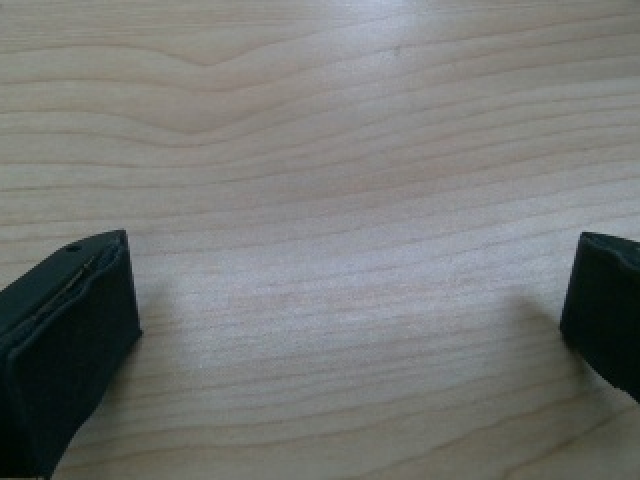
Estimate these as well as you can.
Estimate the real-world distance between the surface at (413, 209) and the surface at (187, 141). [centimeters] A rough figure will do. 6 centimeters
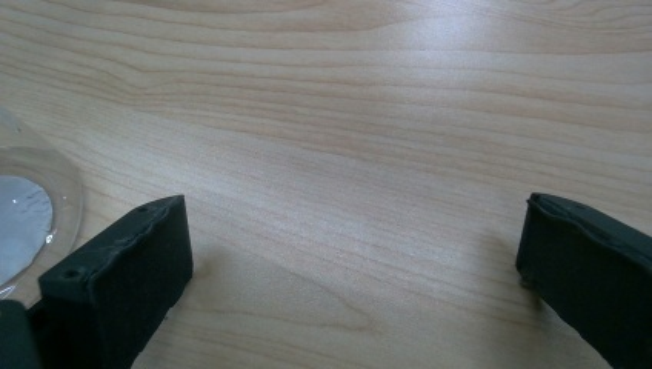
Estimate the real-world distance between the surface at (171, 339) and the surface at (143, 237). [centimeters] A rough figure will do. 4 centimeters
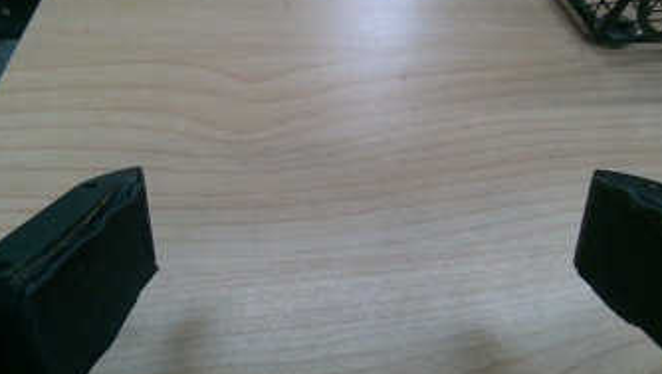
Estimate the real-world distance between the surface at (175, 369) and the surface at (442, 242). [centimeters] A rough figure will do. 8 centimeters
